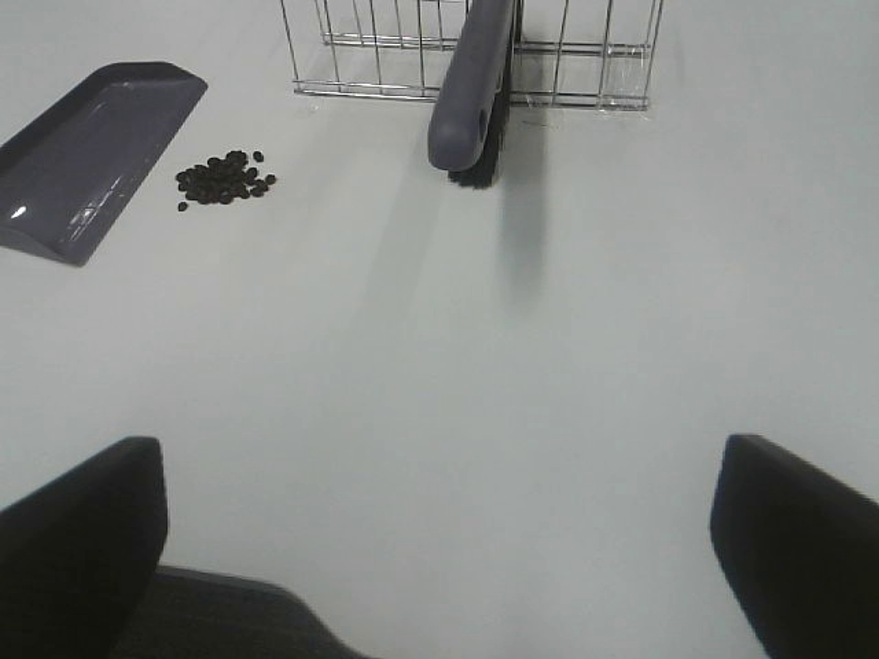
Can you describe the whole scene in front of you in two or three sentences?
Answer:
I'm looking down at a mostly empty white surface, with dark gripper parts at the lower edges of my view. At the upper left, a dark grey dustpan lies near a small pile of dark beans. At the top, a brush with a grey handle leans on a metal wire rack.
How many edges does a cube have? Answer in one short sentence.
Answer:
A cube has twelve edges.
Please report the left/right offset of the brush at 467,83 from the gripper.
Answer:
2.0 centimetres right
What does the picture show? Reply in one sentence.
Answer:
A white surface holds a dark grey dustpan, a small pile of dark beans, and a grey-handled brush resting on a wire rack.
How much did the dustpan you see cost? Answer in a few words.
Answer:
I can't tell from a photo.
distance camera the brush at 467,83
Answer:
35.0 centimetres
